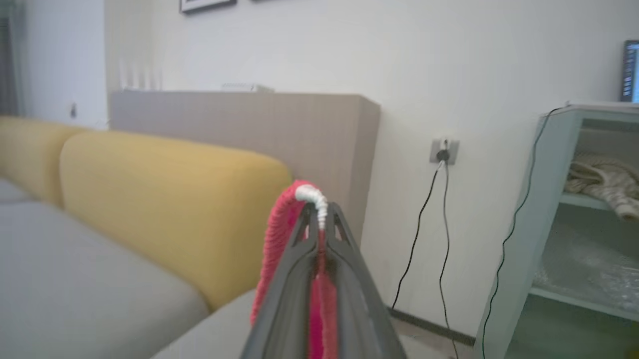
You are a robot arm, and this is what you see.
* **pixel (287, 159) vs pixel (236, 163) farther:** Pixel (287, 159).
* **estimated depth of pixel (393, 204):** 39.5 in.
* **Euclidean distance pixel (236, 163) to pixel (412, 127):** 25.6 in.
* **dist pixel (376, 210) to pixel (393, 204):** 2.9 in.
